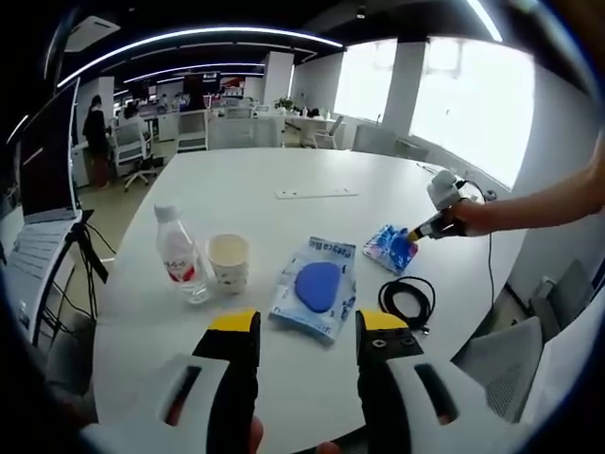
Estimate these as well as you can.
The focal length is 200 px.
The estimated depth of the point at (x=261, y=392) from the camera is 0.6 feet.
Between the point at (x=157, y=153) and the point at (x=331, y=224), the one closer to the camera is the point at (x=331, y=224).
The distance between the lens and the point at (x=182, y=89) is 7.2 feet.
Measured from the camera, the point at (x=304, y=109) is 10.6 feet away.
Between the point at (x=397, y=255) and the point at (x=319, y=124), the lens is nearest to the point at (x=397, y=255).
